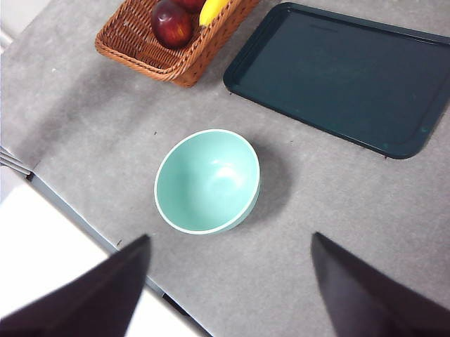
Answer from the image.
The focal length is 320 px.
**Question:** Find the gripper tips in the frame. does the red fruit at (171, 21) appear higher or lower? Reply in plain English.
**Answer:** The red fruit at (171, 21) is higher in the frame.

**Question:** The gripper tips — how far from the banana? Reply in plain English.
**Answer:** About 41.7 centimetres from the banana.

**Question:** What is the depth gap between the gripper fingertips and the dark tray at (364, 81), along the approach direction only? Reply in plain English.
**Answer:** 28.8 centimetres in the pointing direction.

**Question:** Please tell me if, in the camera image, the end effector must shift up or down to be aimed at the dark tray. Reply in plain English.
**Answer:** Shift up.

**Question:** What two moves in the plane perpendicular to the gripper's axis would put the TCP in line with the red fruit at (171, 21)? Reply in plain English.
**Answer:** Shift 8.8 centimetres to the left and 10.4 centimetres up.

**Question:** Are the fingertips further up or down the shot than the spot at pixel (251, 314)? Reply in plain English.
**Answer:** The fingertips are further up in the shot.

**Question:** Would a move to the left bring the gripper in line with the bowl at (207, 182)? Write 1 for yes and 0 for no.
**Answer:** 1

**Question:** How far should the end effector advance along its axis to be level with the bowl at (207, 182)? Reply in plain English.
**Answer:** That'd be 25.1 centimetres.

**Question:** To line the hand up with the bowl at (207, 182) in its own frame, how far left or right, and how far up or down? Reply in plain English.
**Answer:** The sideways and vertical offset from the gripper's axis to the bowl at (207, 182) is 2.9 centimetres to the left and 8.5 centimetres down.

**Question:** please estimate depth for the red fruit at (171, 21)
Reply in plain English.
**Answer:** Looks like 47.1 centimetres.

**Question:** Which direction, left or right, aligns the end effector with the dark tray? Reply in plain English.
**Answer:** Confirmed: right.

